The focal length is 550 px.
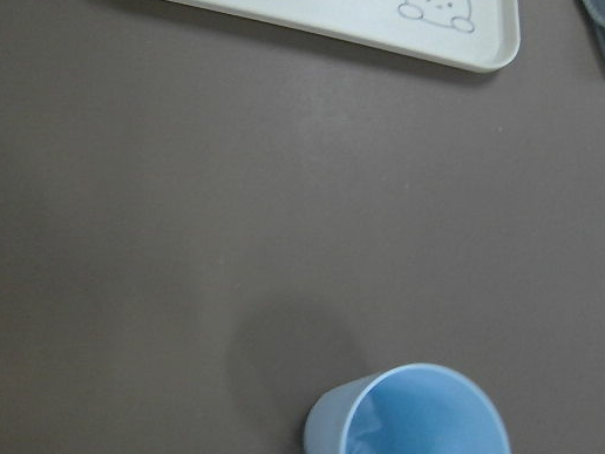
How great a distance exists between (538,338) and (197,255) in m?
0.222

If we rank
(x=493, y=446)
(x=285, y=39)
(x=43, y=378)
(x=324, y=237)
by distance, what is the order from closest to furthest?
1. (x=493, y=446)
2. (x=43, y=378)
3. (x=324, y=237)
4. (x=285, y=39)

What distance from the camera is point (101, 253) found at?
28.7cm

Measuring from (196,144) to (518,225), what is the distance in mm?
218

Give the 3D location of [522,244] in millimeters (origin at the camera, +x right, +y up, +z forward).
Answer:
(145, -12, 368)

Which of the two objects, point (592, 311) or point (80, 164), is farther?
point (592, 311)

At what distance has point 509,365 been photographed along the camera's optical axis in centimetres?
34.2

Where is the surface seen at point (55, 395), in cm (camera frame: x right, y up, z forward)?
(-12.2, -8.4, 26.4)

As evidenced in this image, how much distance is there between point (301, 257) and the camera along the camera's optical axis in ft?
1.051

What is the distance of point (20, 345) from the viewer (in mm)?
264

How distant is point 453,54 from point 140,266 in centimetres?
25.8

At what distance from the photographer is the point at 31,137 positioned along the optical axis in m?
0.291

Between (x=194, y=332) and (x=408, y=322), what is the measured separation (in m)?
0.128

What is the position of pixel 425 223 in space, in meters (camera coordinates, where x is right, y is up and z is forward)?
(0.077, 0.002, 0.350)

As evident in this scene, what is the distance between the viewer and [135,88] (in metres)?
0.316

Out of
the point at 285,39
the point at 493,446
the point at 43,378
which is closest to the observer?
the point at 493,446

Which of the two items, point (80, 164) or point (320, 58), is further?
point (320, 58)

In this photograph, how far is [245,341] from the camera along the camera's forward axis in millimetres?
298

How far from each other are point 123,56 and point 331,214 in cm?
15.5

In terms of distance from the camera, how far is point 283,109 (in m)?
0.341

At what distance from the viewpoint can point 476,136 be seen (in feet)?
1.244

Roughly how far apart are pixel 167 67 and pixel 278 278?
143 millimetres

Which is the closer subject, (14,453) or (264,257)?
(14,453)
